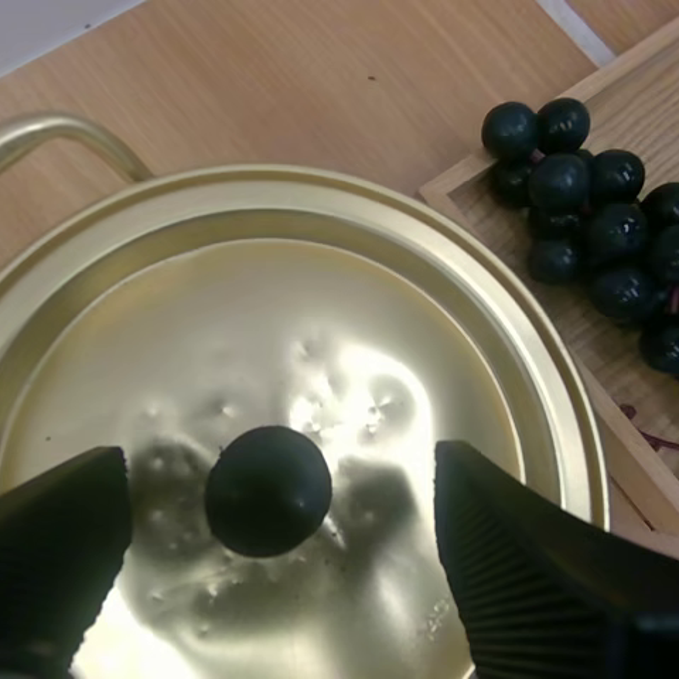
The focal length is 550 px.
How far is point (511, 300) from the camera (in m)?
0.15
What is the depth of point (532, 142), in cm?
20.0
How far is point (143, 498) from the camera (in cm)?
12.9
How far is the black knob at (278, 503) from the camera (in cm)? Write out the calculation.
Actual span ≈ 2.4 cm
Opposite edges: (224, 449), (310, 535)
Span in pixels = √((310 - 224)² + (535 - 449)²) = 122 px
Distance = focal length · actual span / span in pixels = 550 · 2.4 / 122 = 10.8 cm
